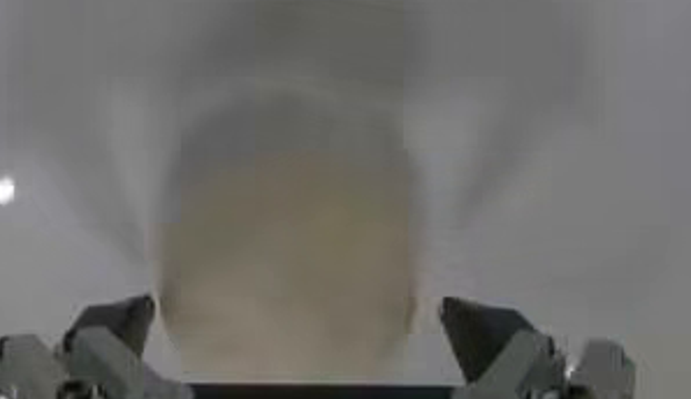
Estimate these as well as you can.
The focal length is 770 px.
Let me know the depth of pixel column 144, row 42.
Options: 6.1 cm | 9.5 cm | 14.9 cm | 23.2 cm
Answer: 23.2 cm
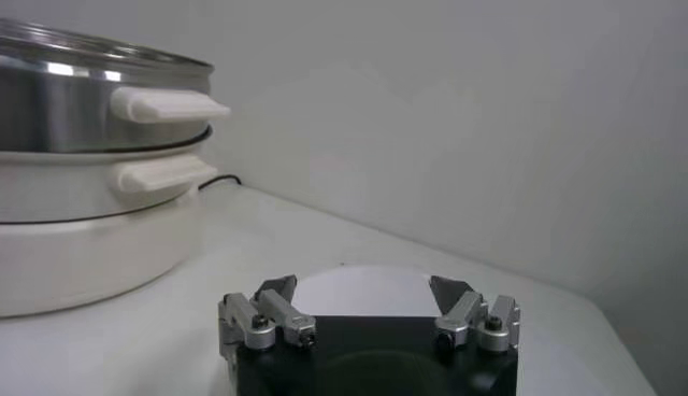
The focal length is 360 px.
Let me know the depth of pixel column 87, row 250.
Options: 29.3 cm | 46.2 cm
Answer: 29.3 cm
